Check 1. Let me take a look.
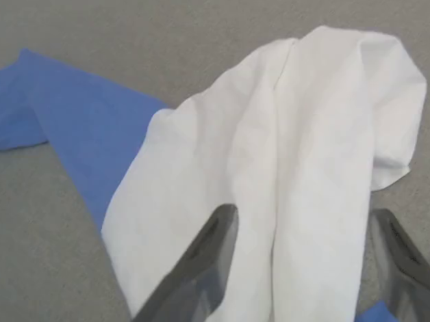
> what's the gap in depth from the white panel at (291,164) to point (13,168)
15.6cm
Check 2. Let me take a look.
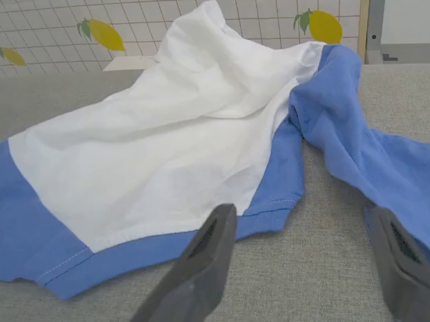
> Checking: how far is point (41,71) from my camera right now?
118.2cm
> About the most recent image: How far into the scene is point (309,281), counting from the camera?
18.8cm
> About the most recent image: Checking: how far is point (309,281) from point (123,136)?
20.3cm
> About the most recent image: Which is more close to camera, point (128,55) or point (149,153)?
Point (149,153)
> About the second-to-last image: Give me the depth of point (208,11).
38.4cm
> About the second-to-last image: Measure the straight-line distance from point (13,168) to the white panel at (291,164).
27.0cm
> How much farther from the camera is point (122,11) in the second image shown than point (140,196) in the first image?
69.3cm
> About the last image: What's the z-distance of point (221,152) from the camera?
28.4cm
